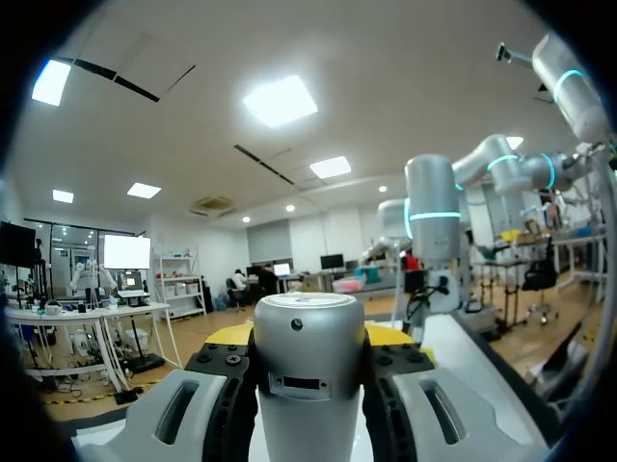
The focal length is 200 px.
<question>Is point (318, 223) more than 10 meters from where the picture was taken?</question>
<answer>no</answer>
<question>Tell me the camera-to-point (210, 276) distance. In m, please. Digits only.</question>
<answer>5.08</answer>
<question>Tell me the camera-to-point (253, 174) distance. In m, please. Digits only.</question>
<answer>3.28</answer>
